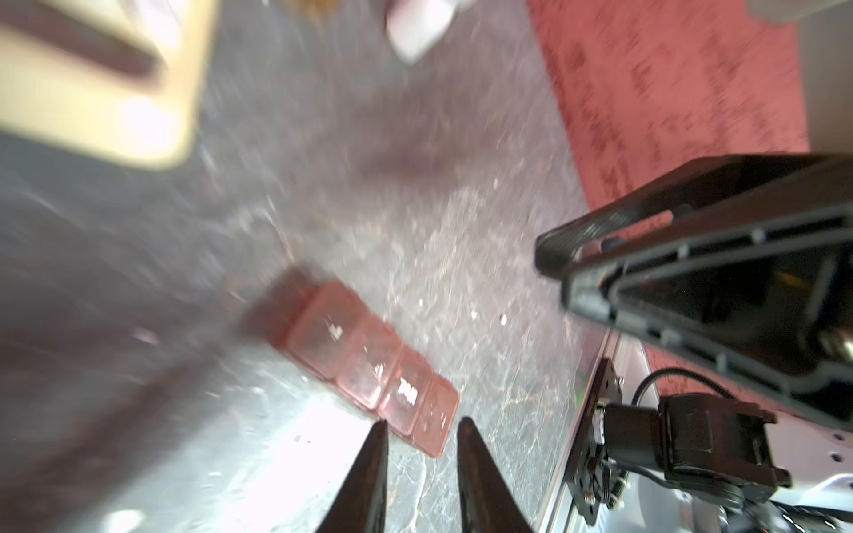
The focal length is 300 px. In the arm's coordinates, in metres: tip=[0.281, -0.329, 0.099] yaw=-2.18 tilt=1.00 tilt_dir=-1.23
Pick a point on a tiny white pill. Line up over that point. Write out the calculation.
Tiny white pill: at (420, 27)
Spot straight below the gripper: (308, 409)
Error right in the image: about 0.042 m
Error up in the image: about 0.247 m
Image right, in the arm's axes = (cos(yaw), sin(yaw)) = (cos(-2.18), sin(-2.18)) = (-0.572, -0.820)
Image up, in the arm's axes = (-sin(yaw), cos(yaw)) = (0.820, -0.572)
Move = error right * image right + error up * image up = 0.042 * (-0.572, -0.820) + 0.247 * (0.820, -0.572) = (0.179, -0.176) m
Target = tip + move = (0.281, -0.329) + (0.179, -0.176) = (0.460, -0.505) m
Length of the move = sqrt(0.179^2 + (-0.176)^2) = 0.251 m
Lined up before moving (within 0.02 m)? 0.251 >= 0.02, so no
